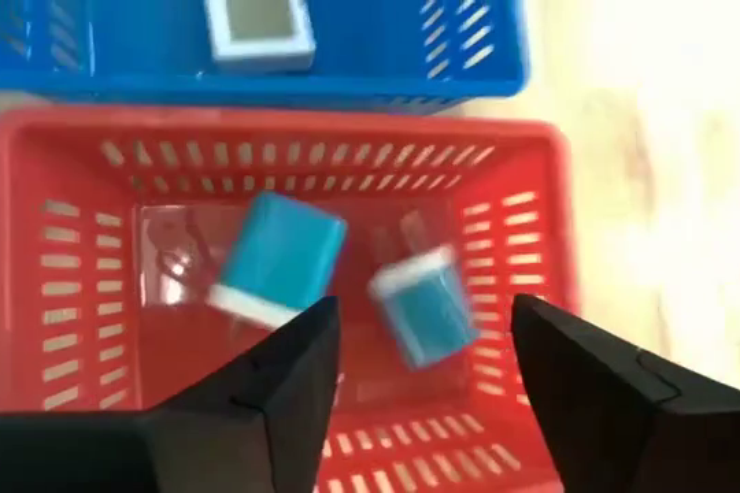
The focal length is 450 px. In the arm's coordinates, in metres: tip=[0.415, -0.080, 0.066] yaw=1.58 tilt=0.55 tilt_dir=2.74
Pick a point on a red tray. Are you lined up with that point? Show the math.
Red tray: at (40, 178)
Spot straight below the gripper: (393, 314)
Error right in the image ≈ -0.097 m
Error up in the image ≈ 0.034 m
Image right, in the arm's axes = (cos(yaw), sin(yaw)) = (cos(1.58), sin(1.58)) = (-0.009, 1.000)
Image up, in the arm's axes = (-sin(yaw), cos(yaw)) = (-1.000, -0.009)
Move = error right * image right + error up * image up = -0.097 * (-0.009, 1.000) + 0.034 * (-1.000, -0.009) = (-0.033, -0.097) m
New position = tip + move = (0.415, -0.080) + (-0.033, -0.097) = (0.382, -0.177) m
Length of the move = sqrt((-0.033)^2 + (-0.097)^2) = 0.102 m
Lined up (within 0.02 m)? 0.102 >= 0.02, so no
